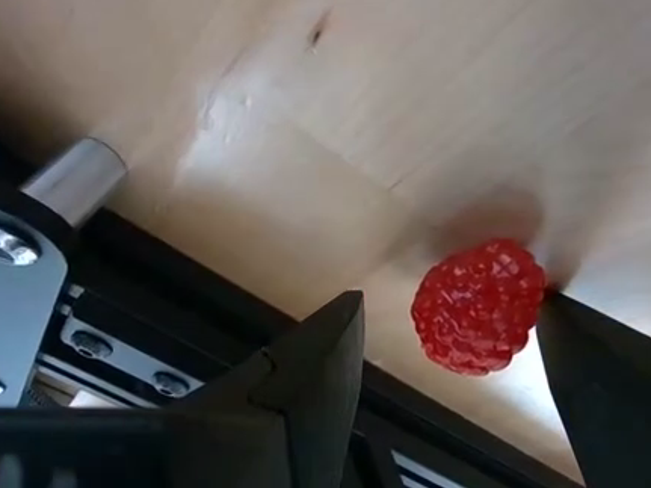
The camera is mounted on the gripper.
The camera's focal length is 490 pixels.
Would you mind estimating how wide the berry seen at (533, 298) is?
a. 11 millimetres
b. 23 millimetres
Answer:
b.
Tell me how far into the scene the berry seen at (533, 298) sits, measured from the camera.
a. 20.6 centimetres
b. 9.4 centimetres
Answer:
b.
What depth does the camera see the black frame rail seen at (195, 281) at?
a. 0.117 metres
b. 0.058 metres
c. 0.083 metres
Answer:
a.
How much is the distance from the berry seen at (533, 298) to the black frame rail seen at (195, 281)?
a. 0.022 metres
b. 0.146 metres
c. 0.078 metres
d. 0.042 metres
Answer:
c.
